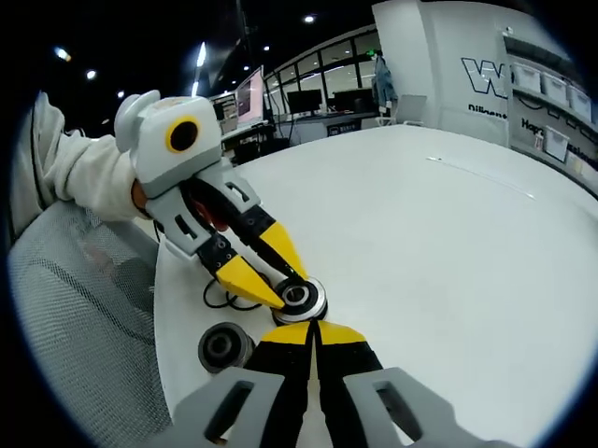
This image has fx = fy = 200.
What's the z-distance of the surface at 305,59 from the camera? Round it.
approximately 339 centimetres
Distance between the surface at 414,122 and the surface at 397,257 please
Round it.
approximately 219 centimetres
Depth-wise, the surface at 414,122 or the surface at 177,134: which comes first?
the surface at 177,134
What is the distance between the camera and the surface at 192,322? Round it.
approximately 14 centimetres
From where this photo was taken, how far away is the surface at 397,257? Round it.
approximately 17 centimetres
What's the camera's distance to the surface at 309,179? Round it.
approximately 36 centimetres
